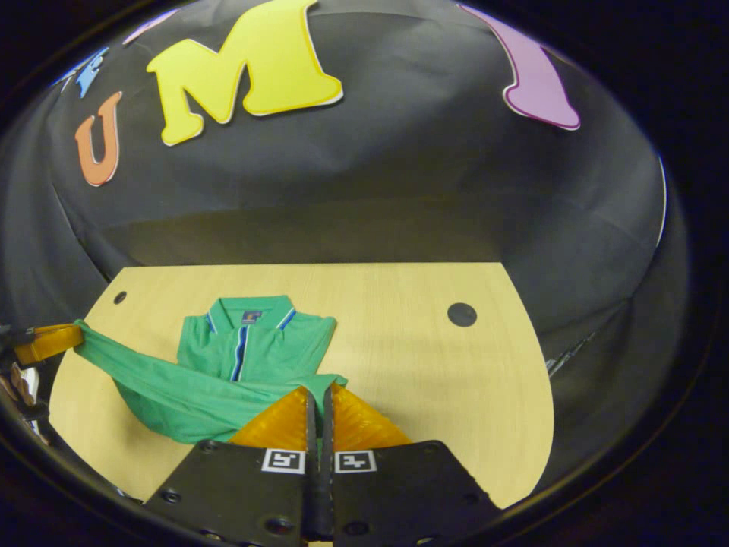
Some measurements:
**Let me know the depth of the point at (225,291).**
17.9 in

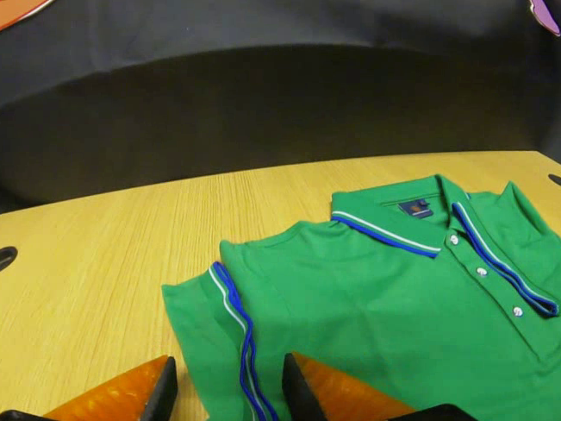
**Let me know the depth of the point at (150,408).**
2.8 in

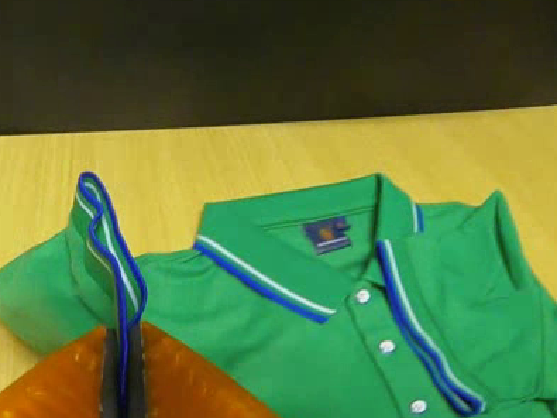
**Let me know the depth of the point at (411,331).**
10.8 in

